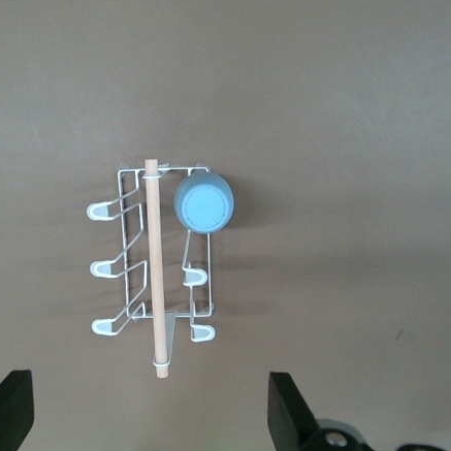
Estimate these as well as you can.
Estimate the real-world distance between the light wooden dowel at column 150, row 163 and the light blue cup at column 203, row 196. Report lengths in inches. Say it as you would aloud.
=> Three inches
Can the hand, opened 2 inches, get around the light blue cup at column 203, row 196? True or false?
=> False
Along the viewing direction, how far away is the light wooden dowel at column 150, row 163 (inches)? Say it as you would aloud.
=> Sixteen inches
